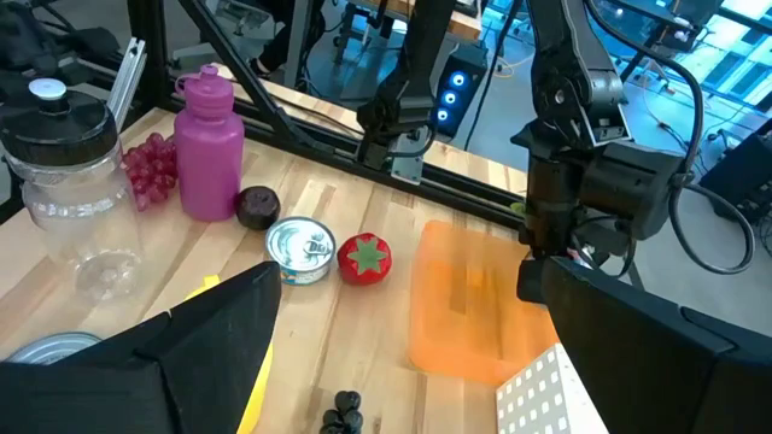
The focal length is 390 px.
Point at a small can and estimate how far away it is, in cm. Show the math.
Location: (298, 239)
Endpoints: (300, 217), (300, 285)
Span in pixels = 285 - 217 = 68 px
Real span ≈ 8.6 cm
Distance = focal length · real span / span in pixels = 390 · 8.6 / 68 = 49.3 cm
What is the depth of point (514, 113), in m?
3.091
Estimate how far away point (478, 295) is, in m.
0.543
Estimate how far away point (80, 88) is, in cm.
61.2
